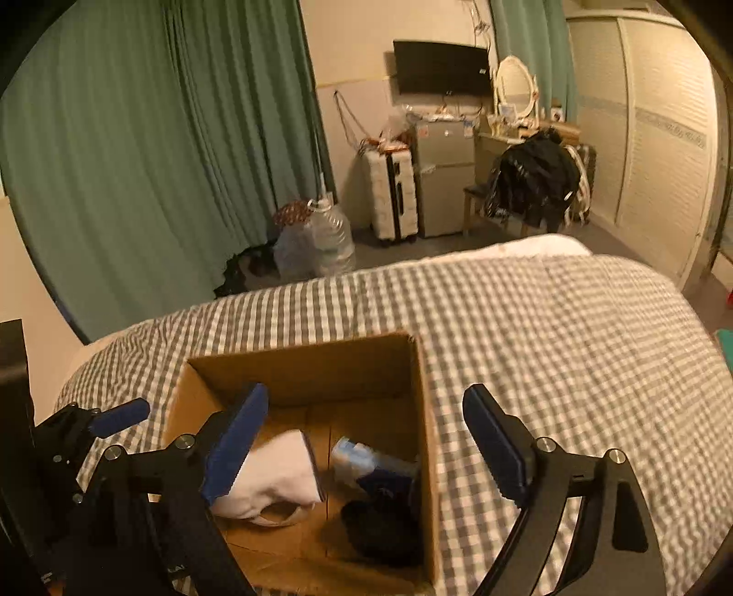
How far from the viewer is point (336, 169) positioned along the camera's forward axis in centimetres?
191.8

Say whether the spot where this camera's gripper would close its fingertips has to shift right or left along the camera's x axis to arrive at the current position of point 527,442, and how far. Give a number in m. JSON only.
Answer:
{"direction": "right", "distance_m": 0.052}

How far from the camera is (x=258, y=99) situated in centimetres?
152.1

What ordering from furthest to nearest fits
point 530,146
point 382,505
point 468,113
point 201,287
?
point 468,113
point 201,287
point 530,146
point 382,505

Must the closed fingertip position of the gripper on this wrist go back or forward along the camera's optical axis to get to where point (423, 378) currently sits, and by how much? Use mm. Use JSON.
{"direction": "forward", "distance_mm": 61}

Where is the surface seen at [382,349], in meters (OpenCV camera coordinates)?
(0.013, 0.034, 0.228)

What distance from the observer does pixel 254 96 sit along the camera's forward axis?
151.0 centimetres

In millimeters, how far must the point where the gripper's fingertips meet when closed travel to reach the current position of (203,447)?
79

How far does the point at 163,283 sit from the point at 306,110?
1.53m

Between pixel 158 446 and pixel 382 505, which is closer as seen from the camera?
pixel 382 505

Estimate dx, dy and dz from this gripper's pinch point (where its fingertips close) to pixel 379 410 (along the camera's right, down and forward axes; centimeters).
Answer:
(1.3, 7.2, 15.5)

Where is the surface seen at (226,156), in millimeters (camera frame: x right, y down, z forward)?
(-1047, -1130, 1704)

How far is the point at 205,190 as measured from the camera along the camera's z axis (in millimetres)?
1717

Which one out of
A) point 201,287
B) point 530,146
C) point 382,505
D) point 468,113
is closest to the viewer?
point 382,505

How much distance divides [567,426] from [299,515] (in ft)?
0.95

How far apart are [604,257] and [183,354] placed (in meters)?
0.78

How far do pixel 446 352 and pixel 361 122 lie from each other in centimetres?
194.6

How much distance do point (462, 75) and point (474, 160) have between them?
73.0 centimetres

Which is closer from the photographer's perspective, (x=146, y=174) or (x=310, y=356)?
(x=310, y=356)

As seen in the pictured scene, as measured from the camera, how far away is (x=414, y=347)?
0.704ft

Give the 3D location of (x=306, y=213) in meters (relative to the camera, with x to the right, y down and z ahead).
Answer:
(-0.457, -0.712, 2.039)

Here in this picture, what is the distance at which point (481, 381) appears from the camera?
0.29 meters

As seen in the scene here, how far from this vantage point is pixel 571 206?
106.2 cm

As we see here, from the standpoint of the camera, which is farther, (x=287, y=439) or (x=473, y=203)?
(x=473, y=203)

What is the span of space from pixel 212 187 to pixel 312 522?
86.49 inches

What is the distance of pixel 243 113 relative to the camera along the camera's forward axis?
1.56 meters

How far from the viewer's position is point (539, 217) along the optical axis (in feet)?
3.43
